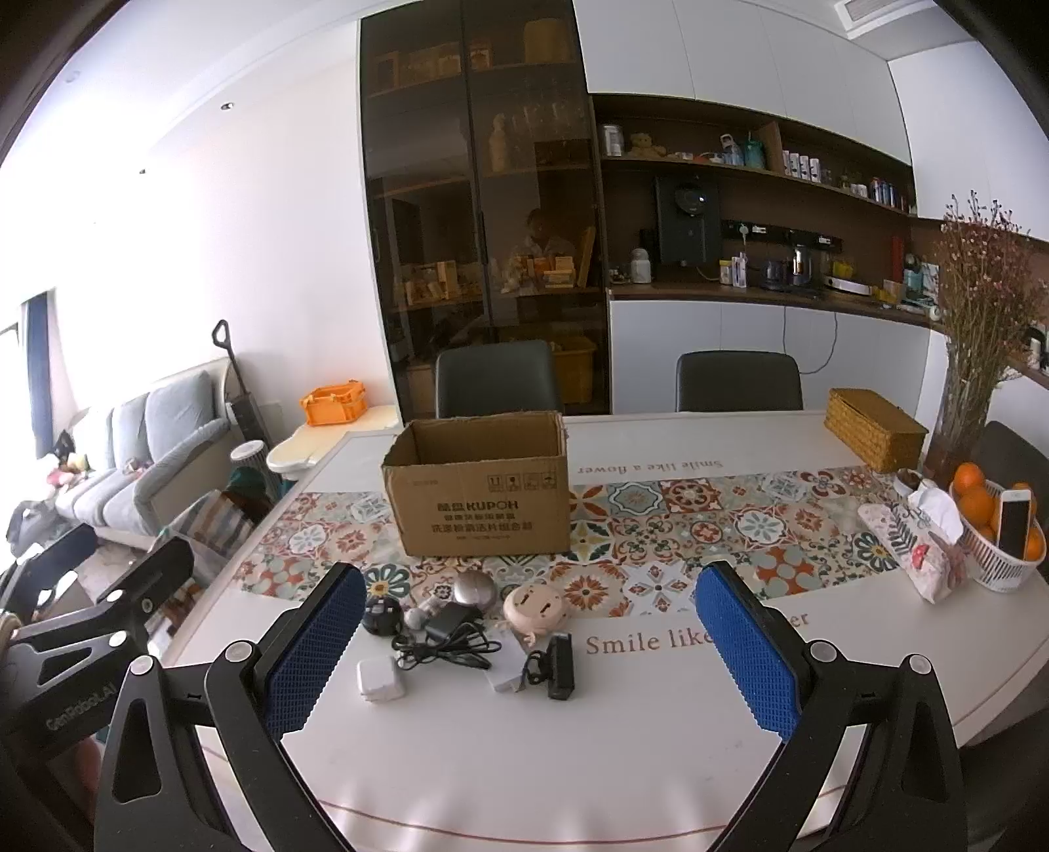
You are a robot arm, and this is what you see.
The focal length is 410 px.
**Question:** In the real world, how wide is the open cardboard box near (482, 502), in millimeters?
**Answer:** ~232 mm

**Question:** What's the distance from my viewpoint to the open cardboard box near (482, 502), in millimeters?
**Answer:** ~499 mm

